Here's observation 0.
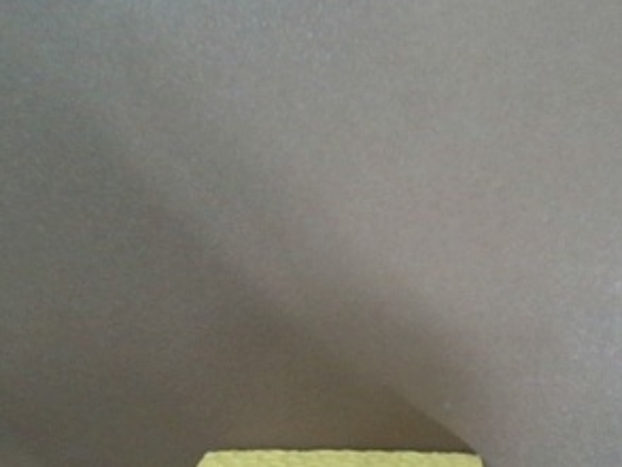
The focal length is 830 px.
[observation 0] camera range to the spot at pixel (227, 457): 17.0 centimetres.
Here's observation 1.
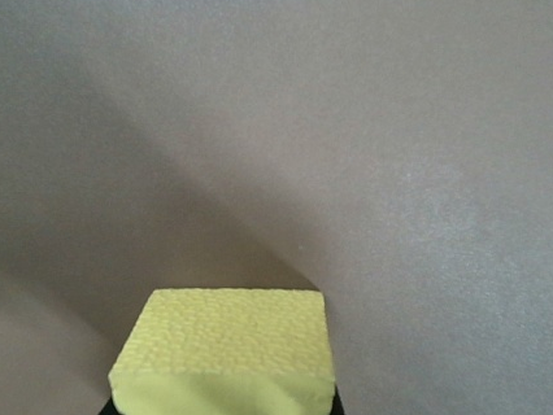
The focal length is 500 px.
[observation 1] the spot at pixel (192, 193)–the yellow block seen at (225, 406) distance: 7.5 centimetres.
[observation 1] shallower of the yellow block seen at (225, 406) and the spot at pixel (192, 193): The yellow block seen at (225, 406).
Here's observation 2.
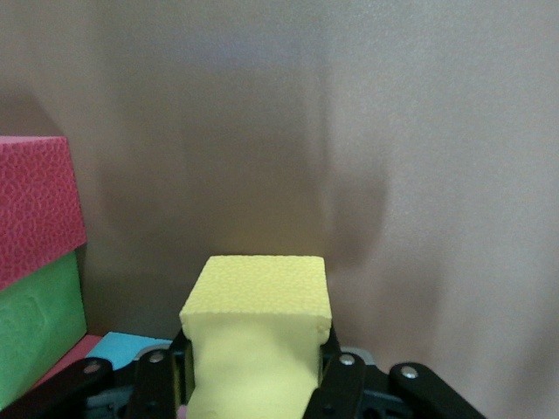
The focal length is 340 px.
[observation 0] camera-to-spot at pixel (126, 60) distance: 17.5 centimetres.
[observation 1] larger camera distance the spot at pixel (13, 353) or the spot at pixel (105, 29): The spot at pixel (13, 353).
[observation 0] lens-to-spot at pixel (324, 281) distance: 17.3 centimetres.
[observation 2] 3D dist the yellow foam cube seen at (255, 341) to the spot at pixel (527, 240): 13.6 centimetres.
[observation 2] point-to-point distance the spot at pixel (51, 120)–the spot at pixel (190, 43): 8.4 centimetres.
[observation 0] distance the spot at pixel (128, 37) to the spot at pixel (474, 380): 9.9 centimetres.
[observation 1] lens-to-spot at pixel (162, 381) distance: 12.0 centimetres.
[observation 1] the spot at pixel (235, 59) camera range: 16.2 centimetres.
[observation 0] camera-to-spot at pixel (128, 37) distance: 17.4 centimetres.
